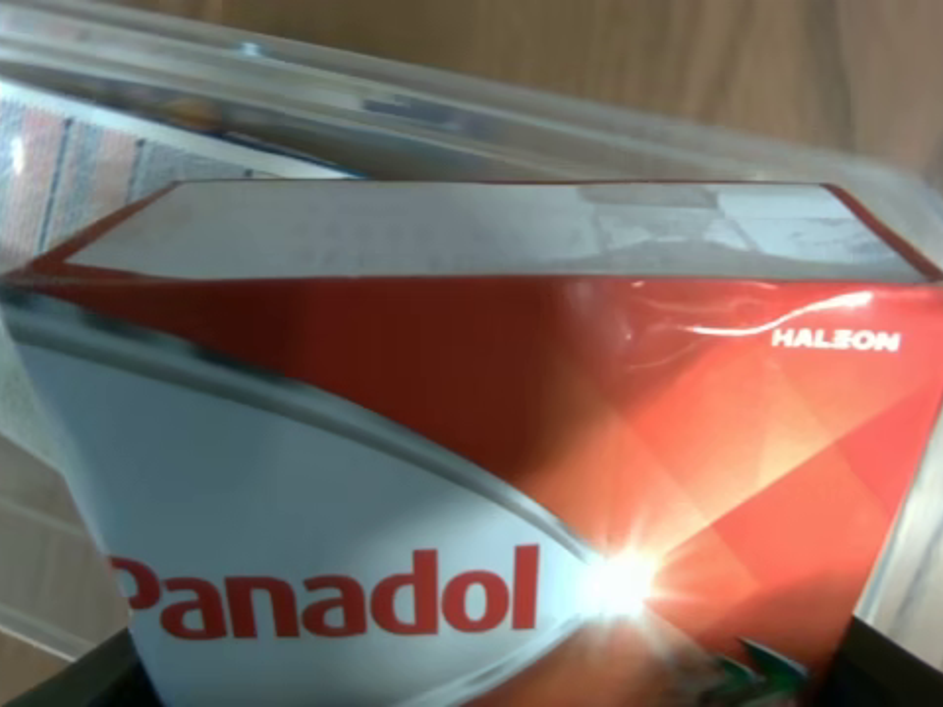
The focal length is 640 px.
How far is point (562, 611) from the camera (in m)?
0.06
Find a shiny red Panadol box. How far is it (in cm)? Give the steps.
Location: (498, 429)
Endpoints: (61, 442), (926, 442)
Span in pixels = 926 - 61 = 865 px
Real span: about 7.3 cm
Depth = focal length * real span / span in pixels = 640 * 7.3 / 865 = 5.4 cm
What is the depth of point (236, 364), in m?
0.05
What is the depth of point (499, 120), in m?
0.20
